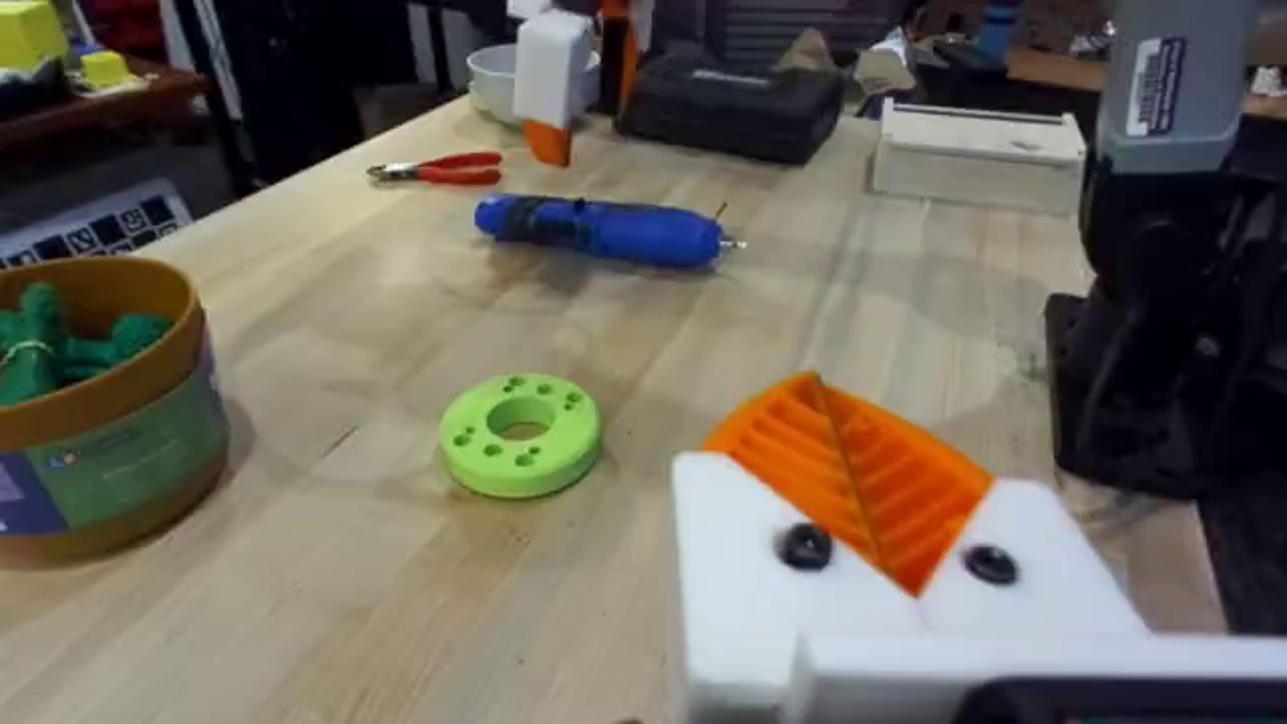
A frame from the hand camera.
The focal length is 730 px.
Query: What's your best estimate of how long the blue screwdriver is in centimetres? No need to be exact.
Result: 23
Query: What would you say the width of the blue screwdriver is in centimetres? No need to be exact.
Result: 4
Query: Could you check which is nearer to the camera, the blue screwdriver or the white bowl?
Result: blue screwdriver
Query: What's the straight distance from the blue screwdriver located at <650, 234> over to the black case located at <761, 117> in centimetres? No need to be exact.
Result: 27
